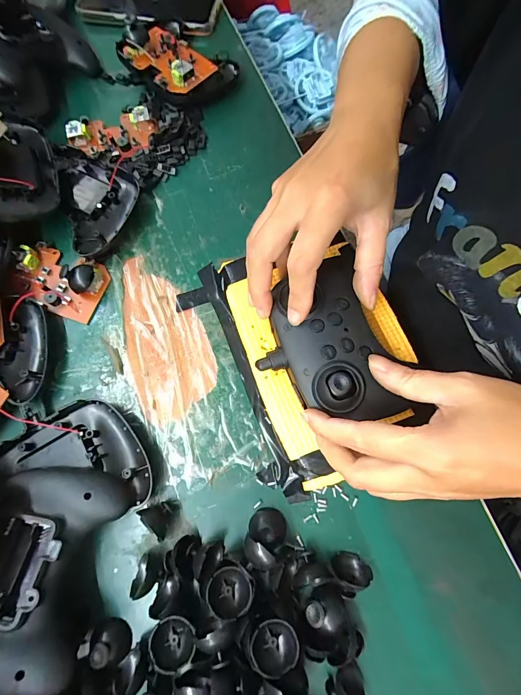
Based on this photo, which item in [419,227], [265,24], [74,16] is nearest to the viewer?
[419,227]

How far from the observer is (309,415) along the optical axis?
21.5cm

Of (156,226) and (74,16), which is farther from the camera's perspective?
(74,16)

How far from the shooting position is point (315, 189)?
198 mm

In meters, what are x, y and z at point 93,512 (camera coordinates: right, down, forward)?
(-0.110, 0.109, 0.225)

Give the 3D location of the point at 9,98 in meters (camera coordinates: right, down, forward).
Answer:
(-0.243, -0.241, 0.330)

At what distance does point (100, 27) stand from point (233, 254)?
0.353m

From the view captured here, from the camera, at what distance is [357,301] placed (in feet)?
0.781

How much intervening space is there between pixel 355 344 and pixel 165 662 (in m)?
0.230

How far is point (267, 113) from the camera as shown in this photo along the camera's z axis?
0.362 m

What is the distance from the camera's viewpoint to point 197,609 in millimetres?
225

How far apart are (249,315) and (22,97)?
32.2 cm

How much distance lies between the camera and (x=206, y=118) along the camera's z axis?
355 mm

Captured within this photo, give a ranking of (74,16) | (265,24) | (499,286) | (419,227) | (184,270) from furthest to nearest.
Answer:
(265,24), (74,16), (184,270), (419,227), (499,286)

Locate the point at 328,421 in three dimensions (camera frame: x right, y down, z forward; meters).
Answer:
(0.041, 0.044, 0.205)

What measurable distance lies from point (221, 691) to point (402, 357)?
239mm

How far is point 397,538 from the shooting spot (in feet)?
0.792

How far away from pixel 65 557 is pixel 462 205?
33.7 centimetres

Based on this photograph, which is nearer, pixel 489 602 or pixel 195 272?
pixel 489 602

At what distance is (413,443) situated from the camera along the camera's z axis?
0.172 metres

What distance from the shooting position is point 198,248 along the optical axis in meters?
0.317

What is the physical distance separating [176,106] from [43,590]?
1.400 feet
